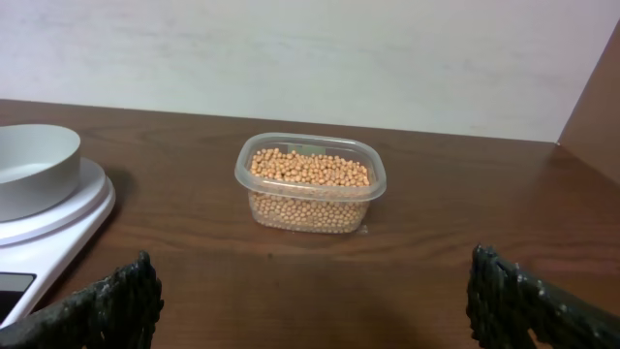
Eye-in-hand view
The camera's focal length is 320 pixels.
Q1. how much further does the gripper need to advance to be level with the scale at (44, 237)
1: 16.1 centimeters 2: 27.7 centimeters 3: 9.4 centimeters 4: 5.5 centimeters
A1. 1

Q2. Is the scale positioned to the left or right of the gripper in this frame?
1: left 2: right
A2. 1

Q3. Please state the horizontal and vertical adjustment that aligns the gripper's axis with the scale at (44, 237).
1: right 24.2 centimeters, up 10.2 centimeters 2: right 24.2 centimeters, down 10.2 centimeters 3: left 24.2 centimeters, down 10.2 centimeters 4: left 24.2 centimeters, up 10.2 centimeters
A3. 3

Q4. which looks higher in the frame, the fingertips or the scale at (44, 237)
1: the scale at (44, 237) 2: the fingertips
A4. 1

